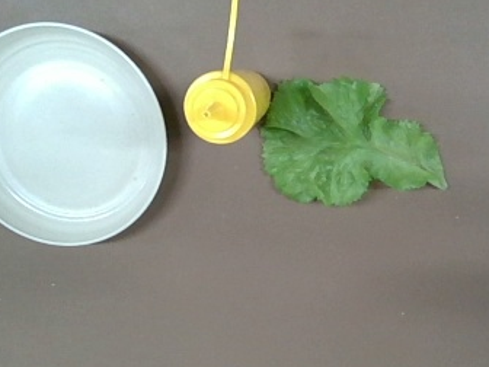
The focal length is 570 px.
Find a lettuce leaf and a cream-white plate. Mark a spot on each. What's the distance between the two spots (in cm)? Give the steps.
Lettuce leaf: pixel (329, 143), depth ~ 49.8 cm
Cream-white plate: pixel (57, 130), depth ~ 51.4 cm
Difference across the image ~ 24.8 cm
Depth difference = 51.4 - 49.8 = 1.6 cm
Distance = sqrt(difference across the image**2 + depth difference**2) = sqrt(24.8**2 + 1.6**2) = 24.9 cm
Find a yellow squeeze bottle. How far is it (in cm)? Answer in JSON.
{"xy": [226, 101], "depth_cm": 35.5}
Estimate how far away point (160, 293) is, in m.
0.55
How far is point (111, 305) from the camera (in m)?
0.56
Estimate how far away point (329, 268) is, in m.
0.53
